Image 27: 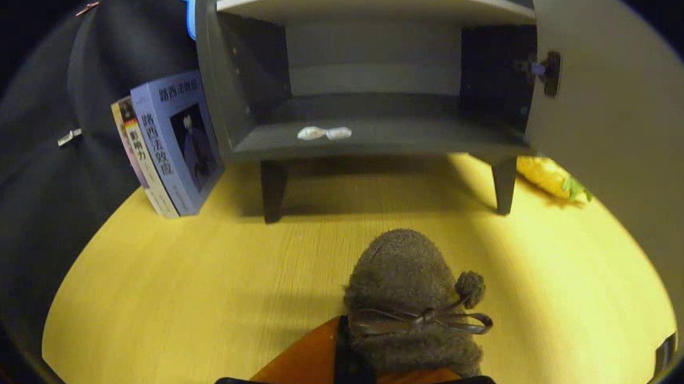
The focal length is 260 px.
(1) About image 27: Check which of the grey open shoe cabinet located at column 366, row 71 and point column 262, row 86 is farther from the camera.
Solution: Farther: the grey open shoe cabinet located at column 366, row 71
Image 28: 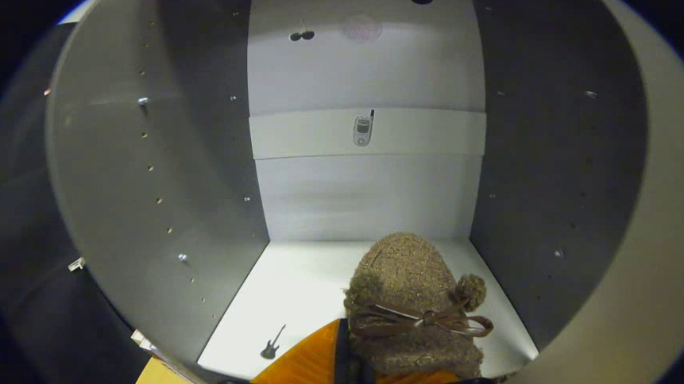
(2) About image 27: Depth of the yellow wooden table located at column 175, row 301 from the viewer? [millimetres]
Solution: 237 mm.
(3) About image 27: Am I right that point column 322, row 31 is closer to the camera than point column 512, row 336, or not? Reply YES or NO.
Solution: NO
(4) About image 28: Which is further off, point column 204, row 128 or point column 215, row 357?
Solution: That would be point column 204, row 128.
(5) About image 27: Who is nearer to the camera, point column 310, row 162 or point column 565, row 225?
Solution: Should be point column 565, row 225.
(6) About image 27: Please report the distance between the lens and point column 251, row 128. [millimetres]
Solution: Maybe 310 mm.
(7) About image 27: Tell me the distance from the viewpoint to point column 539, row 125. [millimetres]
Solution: 217 mm from the camera.
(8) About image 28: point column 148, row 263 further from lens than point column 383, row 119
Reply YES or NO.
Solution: NO
